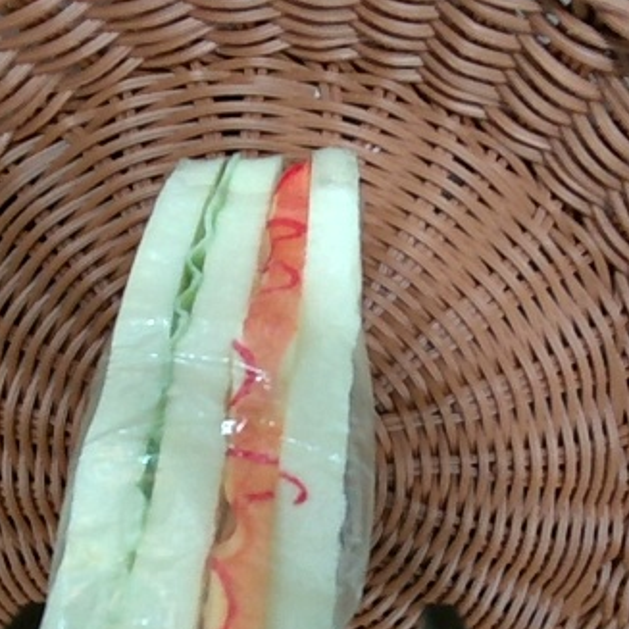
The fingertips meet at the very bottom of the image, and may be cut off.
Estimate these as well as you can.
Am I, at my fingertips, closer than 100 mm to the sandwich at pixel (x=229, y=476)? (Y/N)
Y
